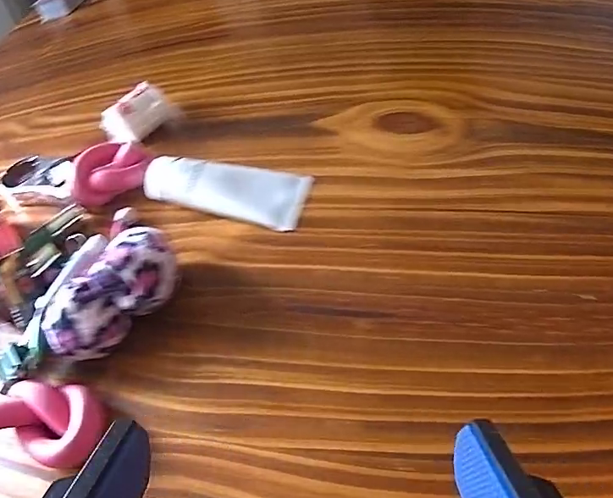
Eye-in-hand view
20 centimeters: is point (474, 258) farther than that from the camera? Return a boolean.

True

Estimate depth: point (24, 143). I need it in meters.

Roughly 0.450 meters

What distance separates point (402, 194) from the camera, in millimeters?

Roughly 311 millimeters

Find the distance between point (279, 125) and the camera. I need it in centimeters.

Roughly 37.6 centimeters

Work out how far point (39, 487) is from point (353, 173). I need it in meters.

Roughly 0.263 meters

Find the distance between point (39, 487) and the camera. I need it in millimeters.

Roughly 228 millimeters

